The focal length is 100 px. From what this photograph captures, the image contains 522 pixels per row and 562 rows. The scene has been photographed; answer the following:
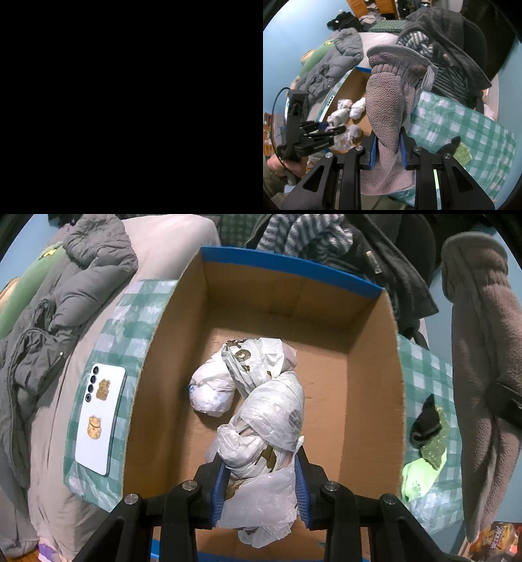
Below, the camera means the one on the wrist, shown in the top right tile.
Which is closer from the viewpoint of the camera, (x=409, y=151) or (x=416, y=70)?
(x=409, y=151)

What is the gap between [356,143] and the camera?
1.114ft

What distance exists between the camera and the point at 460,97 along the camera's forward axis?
458 mm

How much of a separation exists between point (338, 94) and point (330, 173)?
320 mm

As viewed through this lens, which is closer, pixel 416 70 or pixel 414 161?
pixel 414 161

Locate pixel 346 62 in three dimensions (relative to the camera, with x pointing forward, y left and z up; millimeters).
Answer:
(817, 387, 398)

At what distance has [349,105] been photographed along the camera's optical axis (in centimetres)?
24.0

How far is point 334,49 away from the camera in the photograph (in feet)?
3.29

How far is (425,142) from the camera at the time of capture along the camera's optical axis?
0.28m

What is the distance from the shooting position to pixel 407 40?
37.3 centimetres

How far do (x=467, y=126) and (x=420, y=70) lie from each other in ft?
0.97

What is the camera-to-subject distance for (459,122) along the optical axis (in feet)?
0.88

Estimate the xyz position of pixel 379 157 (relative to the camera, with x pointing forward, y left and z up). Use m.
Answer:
(0.095, 0.010, -0.056)

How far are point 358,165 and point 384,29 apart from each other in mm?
1794

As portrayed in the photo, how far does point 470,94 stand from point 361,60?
0.95 meters

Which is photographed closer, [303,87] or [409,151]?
[409,151]

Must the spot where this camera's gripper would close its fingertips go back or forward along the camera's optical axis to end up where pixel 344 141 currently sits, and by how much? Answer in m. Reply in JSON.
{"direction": "forward", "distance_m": 0.100}

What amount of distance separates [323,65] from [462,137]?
4.062ft

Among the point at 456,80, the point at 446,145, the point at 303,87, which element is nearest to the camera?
the point at 446,145

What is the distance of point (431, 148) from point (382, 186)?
0.23 meters

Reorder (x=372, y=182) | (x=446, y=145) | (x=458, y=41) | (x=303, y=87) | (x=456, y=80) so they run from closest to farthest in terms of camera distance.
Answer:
1. (x=372, y=182)
2. (x=446, y=145)
3. (x=458, y=41)
4. (x=456, y=80)
5. (x=303, y=87)

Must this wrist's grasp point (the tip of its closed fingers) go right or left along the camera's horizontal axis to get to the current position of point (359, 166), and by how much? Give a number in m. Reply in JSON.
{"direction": "left", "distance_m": 0.023}

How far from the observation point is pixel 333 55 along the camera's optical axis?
0.99 m

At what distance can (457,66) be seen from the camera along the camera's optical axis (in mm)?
334

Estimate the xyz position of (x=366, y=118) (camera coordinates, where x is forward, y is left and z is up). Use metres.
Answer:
(0.370, 0.084, -0.052)

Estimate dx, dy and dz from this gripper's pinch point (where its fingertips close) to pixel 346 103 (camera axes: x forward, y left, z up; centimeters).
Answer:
(10.7, 10.6, 3.9)

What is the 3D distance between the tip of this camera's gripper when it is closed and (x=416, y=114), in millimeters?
216
